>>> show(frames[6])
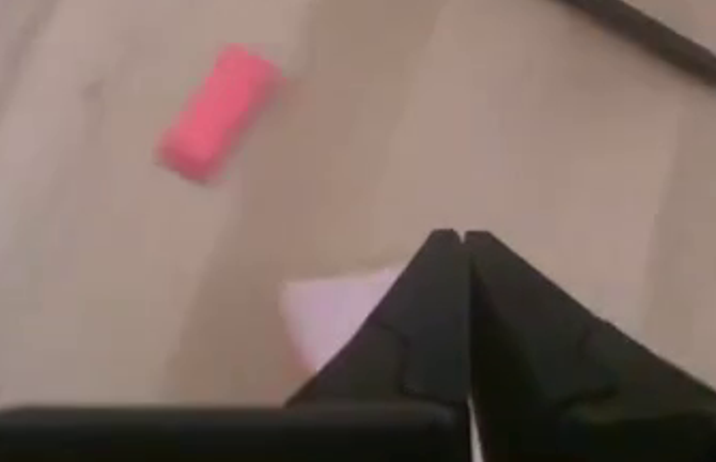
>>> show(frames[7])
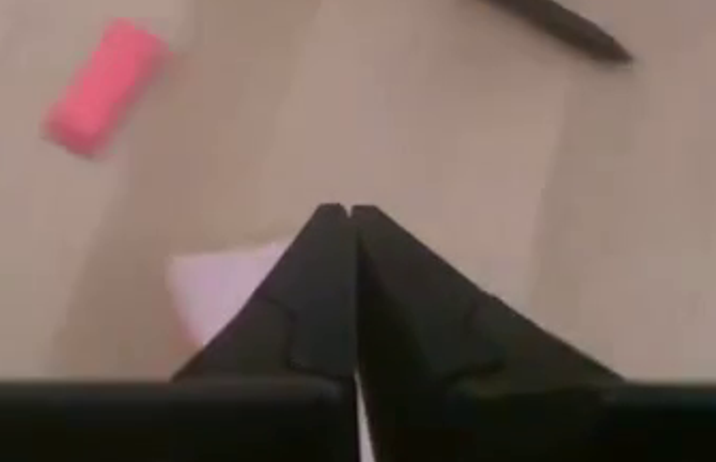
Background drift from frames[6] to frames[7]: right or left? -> Left
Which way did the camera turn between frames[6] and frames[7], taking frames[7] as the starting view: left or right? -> Left
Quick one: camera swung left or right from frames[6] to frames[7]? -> Right
